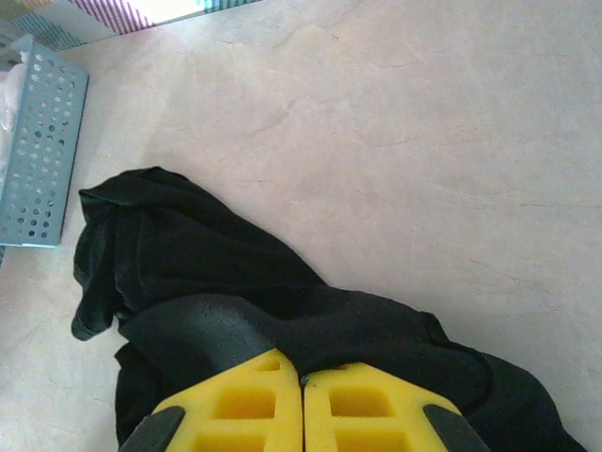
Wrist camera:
### Distance of pixel (161, 45) from the lens?
Approximately 47.3 centimeters

### Looking at this photo, what's the depth of pixel (356, 260)?
Approximately 28.9 centimeters

### Determine whether pixel (129, 289) or pixel (583, 154) is closer to the camera.
Pixel (583, 154)

### Camera-to-pixel (461, 79) range?
Approximately 26.8 centimeters

### what is distance of pixel (594, 271) to the camera
Approximately 21.2 centimeters

### In this picture, how far from the camera is pixel (563, 243)?
Approximately 22.1 centimeters

### Distance of pixel (461, 79) relative to pixel (583, 154)?
Approximately 9.5 centimeters

